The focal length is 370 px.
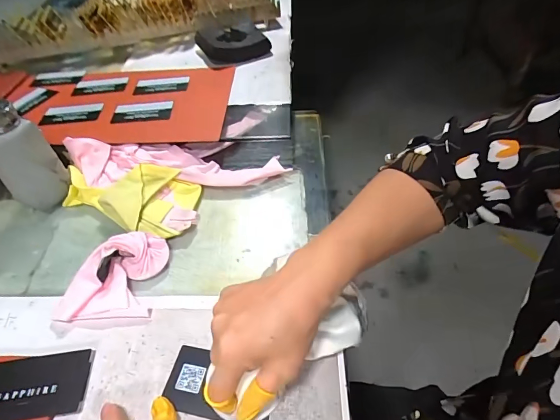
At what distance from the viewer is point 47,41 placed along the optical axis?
2.200 ft

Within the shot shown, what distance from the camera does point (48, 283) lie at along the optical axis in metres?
0.38

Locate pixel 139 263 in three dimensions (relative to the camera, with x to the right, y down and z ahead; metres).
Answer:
(-0.145, 0.055, 0.375)

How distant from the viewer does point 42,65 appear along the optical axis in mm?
716

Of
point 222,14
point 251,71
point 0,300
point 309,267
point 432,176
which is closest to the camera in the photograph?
point 309,267

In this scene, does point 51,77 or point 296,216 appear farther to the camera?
point 51,77

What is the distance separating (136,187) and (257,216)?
15.2 centimetres

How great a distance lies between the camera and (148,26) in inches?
28.14

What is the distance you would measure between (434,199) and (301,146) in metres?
0.25

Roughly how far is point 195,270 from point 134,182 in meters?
0.15

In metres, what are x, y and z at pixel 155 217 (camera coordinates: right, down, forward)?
(-0.143, 0.009, 0.421)

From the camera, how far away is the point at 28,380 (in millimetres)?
297

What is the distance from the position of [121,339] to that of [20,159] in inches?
9.37

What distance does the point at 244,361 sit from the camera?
0.799ft

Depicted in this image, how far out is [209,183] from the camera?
18.25 inches

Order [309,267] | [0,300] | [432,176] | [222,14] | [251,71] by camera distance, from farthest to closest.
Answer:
1. [222,14]
2. [251,71]
3. [0,300]
4. [432,176]
5. [309,267]

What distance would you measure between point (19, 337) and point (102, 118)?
0.33 meters

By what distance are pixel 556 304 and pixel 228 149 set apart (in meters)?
0.41

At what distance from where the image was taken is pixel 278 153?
20.22 inches

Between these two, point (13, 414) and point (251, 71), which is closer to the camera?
point (13, 414)

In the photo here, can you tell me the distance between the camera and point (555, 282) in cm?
19.6

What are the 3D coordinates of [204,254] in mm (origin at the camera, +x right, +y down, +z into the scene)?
(-81, 48, 394)

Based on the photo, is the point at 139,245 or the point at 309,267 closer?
the point at 309,267
